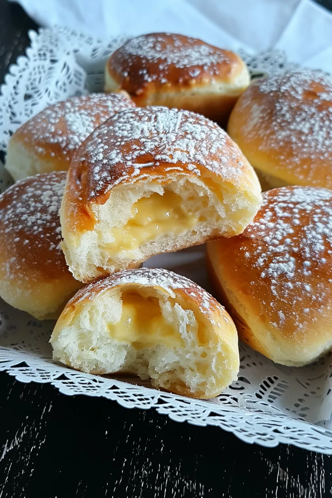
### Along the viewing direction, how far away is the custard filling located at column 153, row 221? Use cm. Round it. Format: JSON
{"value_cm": 26}

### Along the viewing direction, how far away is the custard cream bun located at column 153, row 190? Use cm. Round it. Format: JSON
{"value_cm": 25}

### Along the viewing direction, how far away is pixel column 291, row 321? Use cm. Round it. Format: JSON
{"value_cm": 25}

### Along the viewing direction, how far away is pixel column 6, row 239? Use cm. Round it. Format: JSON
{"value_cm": 27}

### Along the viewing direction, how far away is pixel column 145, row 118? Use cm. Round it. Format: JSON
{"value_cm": 27}

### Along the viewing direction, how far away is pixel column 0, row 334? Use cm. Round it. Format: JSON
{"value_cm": 27}

